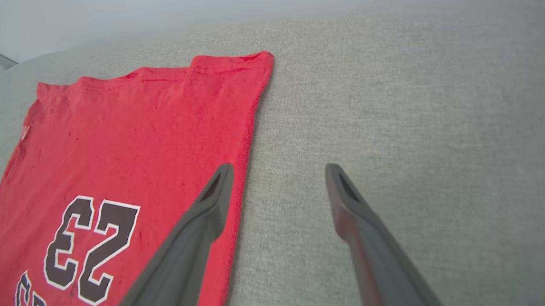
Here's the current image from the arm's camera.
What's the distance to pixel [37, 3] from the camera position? 481 mm
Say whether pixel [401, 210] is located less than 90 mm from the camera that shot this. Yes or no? no
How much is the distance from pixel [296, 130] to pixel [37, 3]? 685 mm
